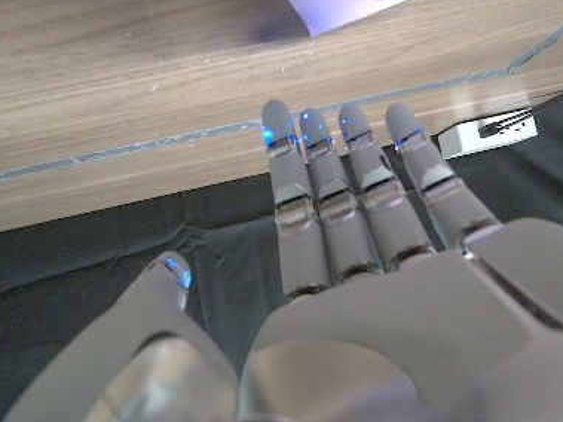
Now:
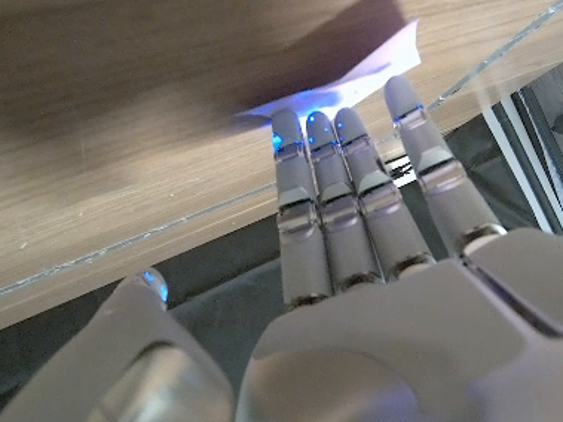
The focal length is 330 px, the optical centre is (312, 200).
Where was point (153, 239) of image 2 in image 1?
[252, 136]
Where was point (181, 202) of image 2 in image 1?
[291, 86]
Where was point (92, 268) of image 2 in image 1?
[196, 154]
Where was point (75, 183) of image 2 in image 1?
[222, 2]
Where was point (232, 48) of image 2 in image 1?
out of view
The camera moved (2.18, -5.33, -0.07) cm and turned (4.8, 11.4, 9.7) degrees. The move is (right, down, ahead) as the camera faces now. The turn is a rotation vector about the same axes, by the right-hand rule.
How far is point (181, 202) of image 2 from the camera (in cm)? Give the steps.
Same point in image 1: (291, 86)
Lens distortion: small, but non-square pixels can throw off triangulation
Estimated depth ≈ 25.4 cm
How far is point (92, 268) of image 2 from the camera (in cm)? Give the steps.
Same point in image 1: (196, 154)
Lens distortion: small, but non-square pixels can throw off triangulation
Estimated depth ≈ 34.1 cm
